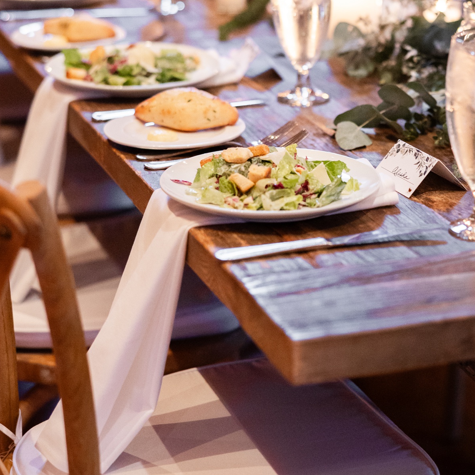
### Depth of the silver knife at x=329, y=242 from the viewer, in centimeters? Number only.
155.8

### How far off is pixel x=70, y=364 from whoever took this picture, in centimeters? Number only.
147.2

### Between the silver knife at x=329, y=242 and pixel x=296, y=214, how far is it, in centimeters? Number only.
4.1

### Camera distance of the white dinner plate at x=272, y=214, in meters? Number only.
1.560

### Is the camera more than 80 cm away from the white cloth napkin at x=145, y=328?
Yes

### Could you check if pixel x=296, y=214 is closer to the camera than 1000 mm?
No

